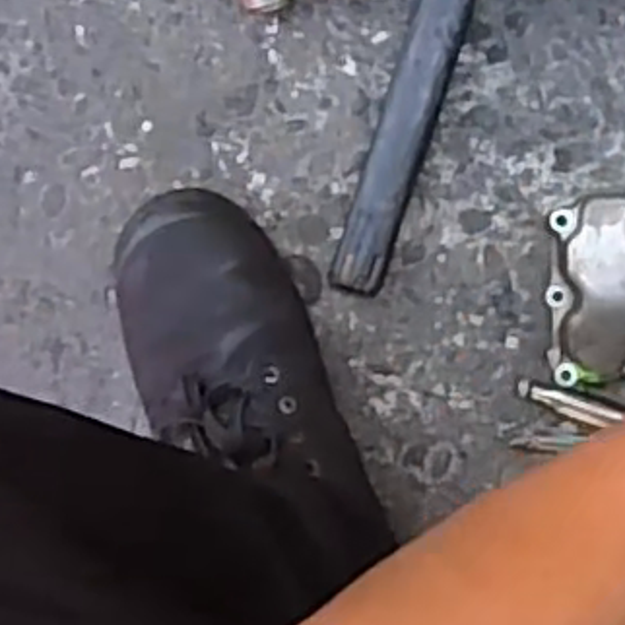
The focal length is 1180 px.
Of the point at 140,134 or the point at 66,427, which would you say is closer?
the point at 66,427

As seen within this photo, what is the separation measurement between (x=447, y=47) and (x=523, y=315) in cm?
16.6

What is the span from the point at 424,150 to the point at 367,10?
97 millimetres

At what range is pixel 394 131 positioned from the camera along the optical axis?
2.271 ft

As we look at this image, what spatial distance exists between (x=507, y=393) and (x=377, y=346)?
0.083m

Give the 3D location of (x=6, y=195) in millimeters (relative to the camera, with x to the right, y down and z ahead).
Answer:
(-193, -75, 747)

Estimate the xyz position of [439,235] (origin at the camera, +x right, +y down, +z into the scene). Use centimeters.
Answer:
(7.7, -4.7, 71.8)

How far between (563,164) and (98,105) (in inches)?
11.47

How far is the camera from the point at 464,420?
2.358ft

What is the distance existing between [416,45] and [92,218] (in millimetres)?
228

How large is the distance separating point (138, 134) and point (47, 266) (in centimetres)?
10.0

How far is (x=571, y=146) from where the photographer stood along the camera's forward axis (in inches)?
27.70

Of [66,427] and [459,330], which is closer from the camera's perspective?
[66,427]

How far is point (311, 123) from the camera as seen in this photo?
723 millimetres

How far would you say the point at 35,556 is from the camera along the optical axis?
346 millimetres

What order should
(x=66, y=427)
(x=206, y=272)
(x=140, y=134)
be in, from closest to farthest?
(x=66, y=427)
(x=206, y=272)
(x=140, y=134)

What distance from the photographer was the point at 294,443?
630 millimetres

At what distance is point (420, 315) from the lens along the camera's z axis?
2.372 feet

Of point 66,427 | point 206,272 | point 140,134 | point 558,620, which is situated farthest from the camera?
point 140,134

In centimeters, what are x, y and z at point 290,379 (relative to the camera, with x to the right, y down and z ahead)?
(-1.2, 3.6, 66.1)

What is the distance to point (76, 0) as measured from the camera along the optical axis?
2.412 ft

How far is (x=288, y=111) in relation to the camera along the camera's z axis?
724mm
